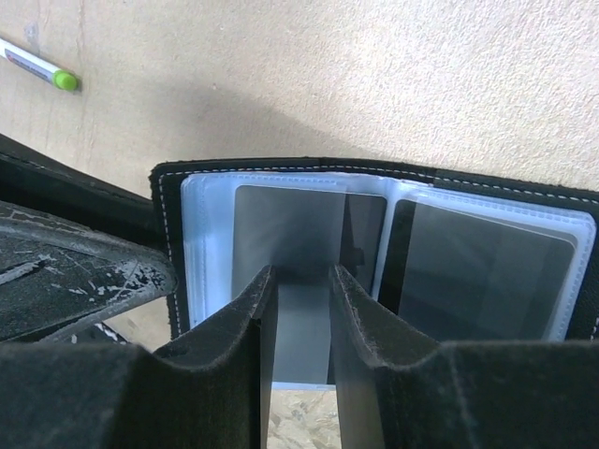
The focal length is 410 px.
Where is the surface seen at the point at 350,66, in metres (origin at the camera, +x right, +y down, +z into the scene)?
(0.018, -0.056, 0.144)

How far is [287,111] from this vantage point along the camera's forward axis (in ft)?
0.53

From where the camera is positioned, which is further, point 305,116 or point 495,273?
point 305,116

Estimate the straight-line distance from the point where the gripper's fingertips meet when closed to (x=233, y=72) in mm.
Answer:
90

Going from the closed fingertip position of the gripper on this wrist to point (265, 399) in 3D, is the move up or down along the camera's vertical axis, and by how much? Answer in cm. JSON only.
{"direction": "down", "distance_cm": 3.0}

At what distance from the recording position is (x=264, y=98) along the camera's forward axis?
0.17m

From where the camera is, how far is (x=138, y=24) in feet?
0.64

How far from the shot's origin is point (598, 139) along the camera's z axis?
0.11 metres

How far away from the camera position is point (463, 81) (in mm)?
126

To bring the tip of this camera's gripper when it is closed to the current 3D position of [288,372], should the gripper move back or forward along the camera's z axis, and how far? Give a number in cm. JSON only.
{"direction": "forward", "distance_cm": 1.9}

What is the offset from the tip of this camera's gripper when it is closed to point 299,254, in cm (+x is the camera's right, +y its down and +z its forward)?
(-0.1, -0.7, 0.0)

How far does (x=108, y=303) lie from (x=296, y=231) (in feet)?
0.21

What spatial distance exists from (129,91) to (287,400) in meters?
0.18

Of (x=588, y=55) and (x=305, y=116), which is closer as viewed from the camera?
(x=588, y=55)

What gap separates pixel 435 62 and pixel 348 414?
0.350ft

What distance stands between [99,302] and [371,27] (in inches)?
4.81

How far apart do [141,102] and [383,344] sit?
0.603ft

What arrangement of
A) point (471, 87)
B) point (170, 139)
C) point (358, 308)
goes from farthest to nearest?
point (170, 139)
point (471, 87)
point (358, 308)

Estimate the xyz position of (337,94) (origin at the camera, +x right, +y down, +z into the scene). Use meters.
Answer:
(0.014, -0.047, 0.150)

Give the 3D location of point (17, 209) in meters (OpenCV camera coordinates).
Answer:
(-0.075, -0.004, 0.108)

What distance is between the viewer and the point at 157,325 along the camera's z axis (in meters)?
0.26

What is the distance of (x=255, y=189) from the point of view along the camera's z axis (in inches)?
5.53

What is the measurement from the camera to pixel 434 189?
134mm

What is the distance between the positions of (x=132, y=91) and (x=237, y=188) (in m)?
0.11

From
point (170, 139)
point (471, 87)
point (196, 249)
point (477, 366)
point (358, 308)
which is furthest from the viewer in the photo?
point (170, 139)

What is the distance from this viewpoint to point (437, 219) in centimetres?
13.2

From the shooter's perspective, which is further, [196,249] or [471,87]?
[196,249]
